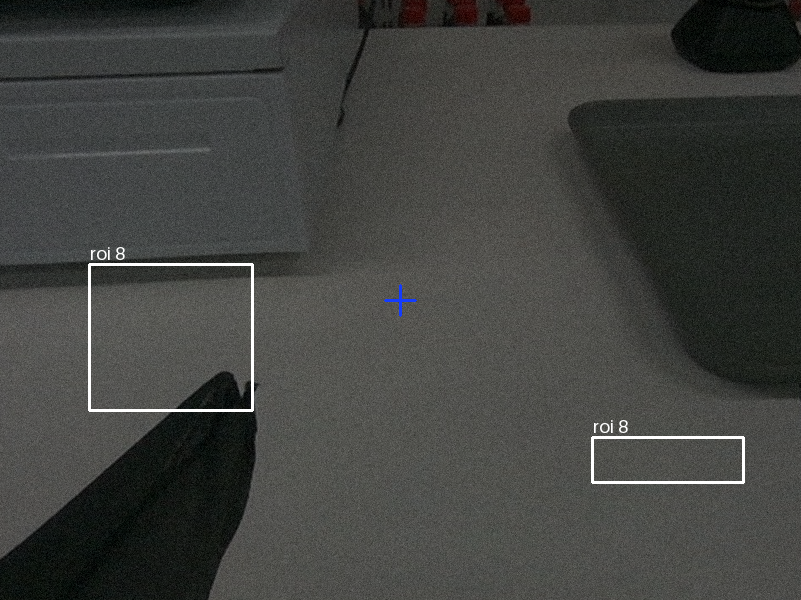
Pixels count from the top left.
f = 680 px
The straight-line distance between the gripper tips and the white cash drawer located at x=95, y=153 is 23.1 cm.
